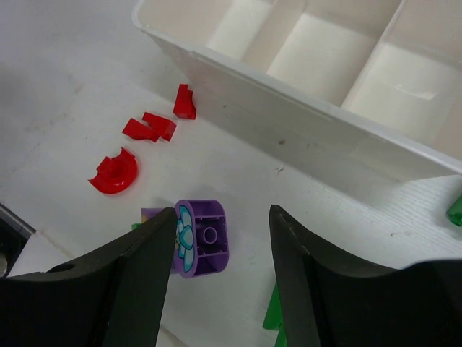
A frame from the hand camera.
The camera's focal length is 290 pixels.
From the hand's current position, the joined purple lego at pixel <201, 253> is to the left.
The fingertips would draw level with the joined purple lego at pixel <201, 253> after a forward move of 0.6 inches.
